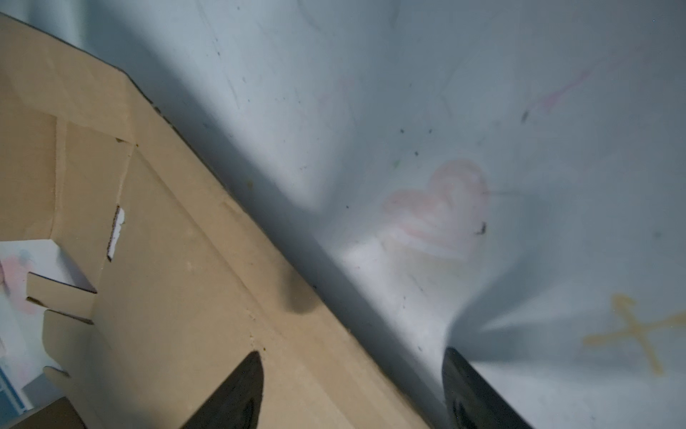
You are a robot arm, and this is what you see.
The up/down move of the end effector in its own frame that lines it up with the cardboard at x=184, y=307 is 0.03 meters down.
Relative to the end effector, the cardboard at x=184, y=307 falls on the left.
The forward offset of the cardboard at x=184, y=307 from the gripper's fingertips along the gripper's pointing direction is 0.06 meters.
